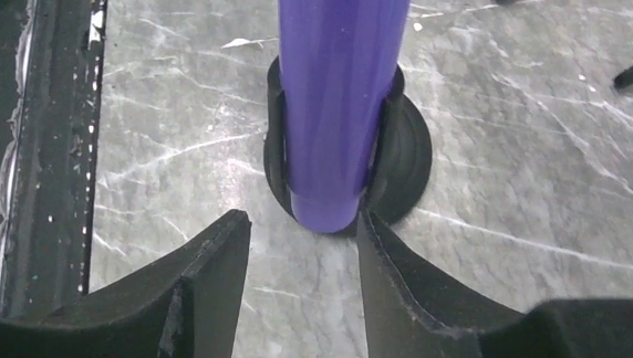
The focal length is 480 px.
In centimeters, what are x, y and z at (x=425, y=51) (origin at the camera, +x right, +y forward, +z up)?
(8.1, 35.5, 9.5)

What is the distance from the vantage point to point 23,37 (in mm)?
404

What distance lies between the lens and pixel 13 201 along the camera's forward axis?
36.1 cm

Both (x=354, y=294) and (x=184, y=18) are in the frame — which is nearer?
(x=354, y=294)

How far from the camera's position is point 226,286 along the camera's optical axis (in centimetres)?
12.2

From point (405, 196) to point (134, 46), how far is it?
25.2cm

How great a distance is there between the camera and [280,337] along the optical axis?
12.26 inches

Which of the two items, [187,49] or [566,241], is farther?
[187,49]

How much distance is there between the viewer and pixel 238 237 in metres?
0.137

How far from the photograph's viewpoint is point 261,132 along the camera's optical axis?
1.163 ft

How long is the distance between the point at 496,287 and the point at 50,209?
319mm

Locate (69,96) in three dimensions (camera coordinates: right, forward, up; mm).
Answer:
(-200, 384, 67)

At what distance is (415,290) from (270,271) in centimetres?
24.7

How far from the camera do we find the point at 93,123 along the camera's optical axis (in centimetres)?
37.5

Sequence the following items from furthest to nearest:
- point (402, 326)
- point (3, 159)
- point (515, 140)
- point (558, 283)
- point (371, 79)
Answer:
point (3, 159)
point (515, 140)
point (558, 283)
point (371, 79)
point (402, 326)

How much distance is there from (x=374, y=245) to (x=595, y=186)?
0.856 ft

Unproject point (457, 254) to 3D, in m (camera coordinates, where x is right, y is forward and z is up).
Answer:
(0.091, 0.311, -0.049)

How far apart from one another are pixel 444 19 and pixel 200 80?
0.193 m

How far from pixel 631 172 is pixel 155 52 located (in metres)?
0.359

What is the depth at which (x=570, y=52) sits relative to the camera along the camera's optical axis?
0.340m

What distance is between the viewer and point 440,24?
0.360 m

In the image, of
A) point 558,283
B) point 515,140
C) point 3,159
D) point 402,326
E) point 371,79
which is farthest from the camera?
point 3,159

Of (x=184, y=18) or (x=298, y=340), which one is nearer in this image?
(x=298, y=340)
